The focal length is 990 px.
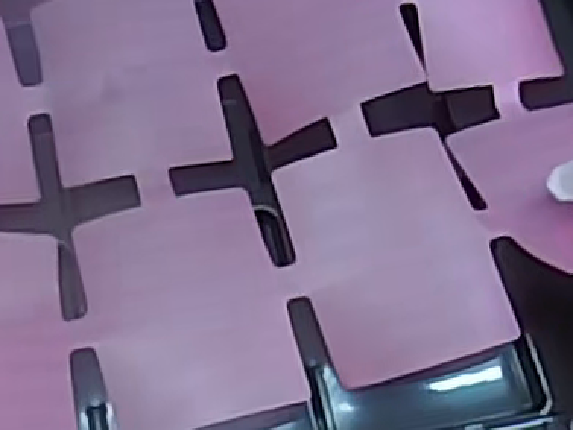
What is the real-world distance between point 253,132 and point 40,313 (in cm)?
11.3

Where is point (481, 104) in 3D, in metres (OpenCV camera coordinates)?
(0.082, -0.047, 0.422)

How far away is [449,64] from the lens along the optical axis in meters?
0.418

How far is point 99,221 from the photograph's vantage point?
0.380 meters

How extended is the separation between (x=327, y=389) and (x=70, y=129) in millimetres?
147

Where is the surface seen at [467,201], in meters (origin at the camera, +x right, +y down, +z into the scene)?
(0.070, -0.006, 0.392)

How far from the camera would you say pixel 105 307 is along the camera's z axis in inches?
14.43

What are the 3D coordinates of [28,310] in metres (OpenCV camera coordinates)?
(-0.096, 0.035, 0.364)

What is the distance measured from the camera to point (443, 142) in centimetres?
40.5

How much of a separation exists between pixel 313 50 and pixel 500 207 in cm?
10.0

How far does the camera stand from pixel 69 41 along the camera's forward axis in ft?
1.367

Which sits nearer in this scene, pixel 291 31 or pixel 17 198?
pixel 17 198

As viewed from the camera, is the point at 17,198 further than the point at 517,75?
No

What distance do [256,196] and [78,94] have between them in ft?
0.287

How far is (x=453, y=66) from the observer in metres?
0.419

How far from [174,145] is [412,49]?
0.105m

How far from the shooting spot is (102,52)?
418 millimetres

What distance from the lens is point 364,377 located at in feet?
1.248

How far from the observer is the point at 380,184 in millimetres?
393
